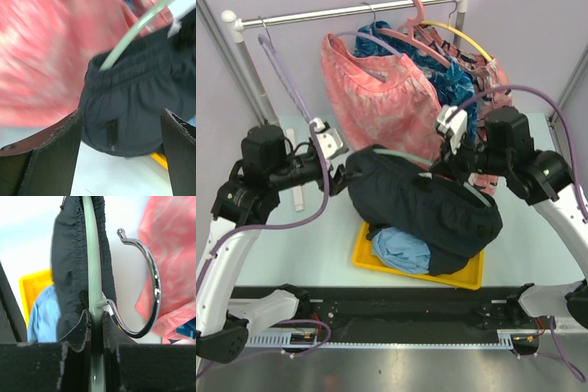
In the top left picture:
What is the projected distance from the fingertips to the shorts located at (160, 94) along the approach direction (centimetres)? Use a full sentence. Along the tool axis, the shorts located at (160, 94) sits beyond the tool tip by 7.9 centimetres.
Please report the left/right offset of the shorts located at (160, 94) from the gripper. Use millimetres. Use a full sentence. The horizontal offset in the image from the tool tip to the shorts located at (160, 94) is 53 millimetres to the right.
